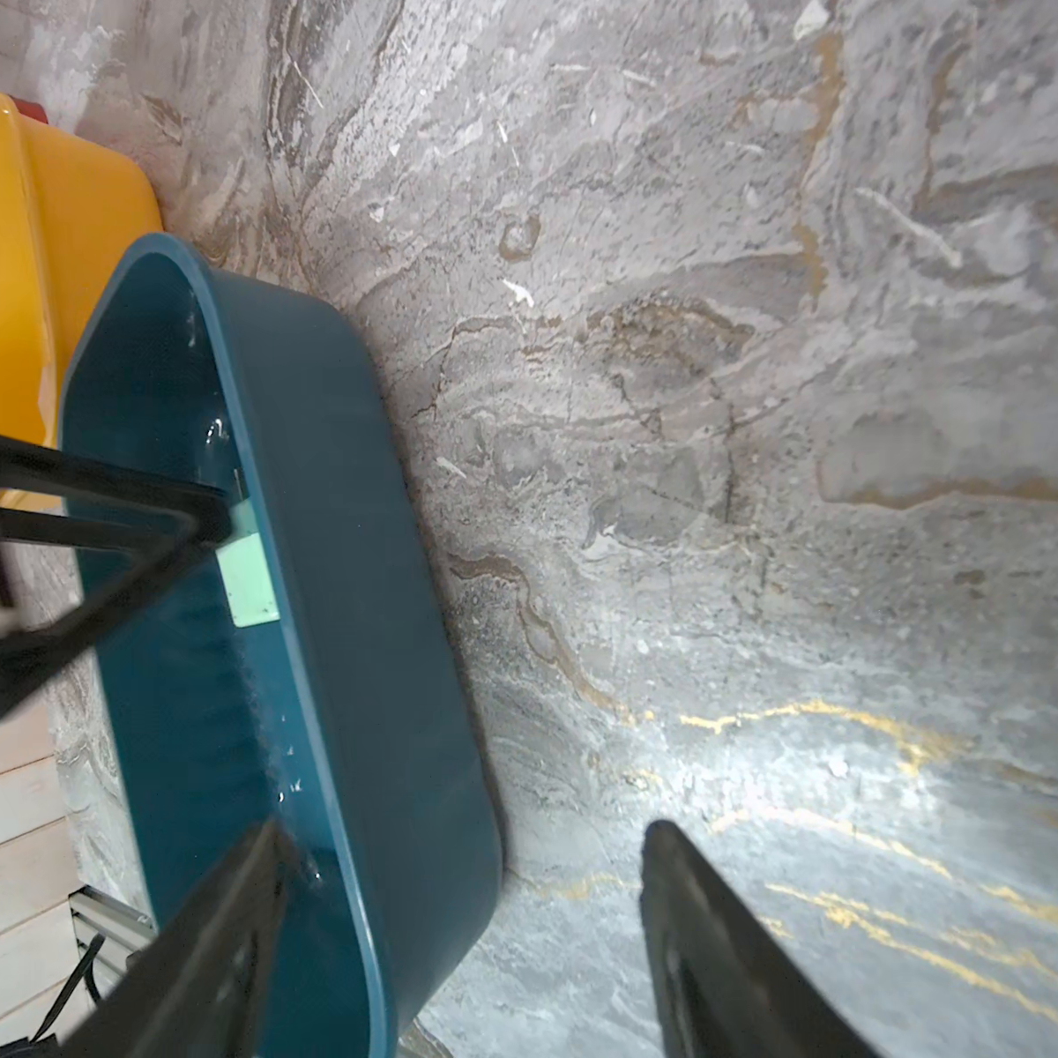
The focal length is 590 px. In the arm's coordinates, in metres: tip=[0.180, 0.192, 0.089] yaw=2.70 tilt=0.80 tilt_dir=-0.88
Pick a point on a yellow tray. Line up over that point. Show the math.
Yellow tray: at (54, 200)
Going straight down, the gripper lands at: (682, 700)
Offset right in the picture ≈ -0.275 m
Offset up in the picture ≈ 0.156 m
Picture right, in the arm's axes = (cos(yaw), sin(yaw)) = (cos(2.70), sin(2.70)) = (-0.904, 0.427)
Picture up, in the arm's axes = (-sin(yaw), cos(yaw)) = (-0.427, -0.904)
Move = offset right · picture right + offset up · picture up = -0.275 · (-0.904, 0.427) + 0.156 · (-0.427, -0.904) = (0.182, -0.258) m
New position = tip + move = (0.180, 0.192) + (0.182, -0.258) = (0.362, -0.066) m
Length of the move = √(0.182² + (-0.258)²) = 0.316 m
Lined up already (within 0.02 m)? 0.316 ≥ 0.02, so no
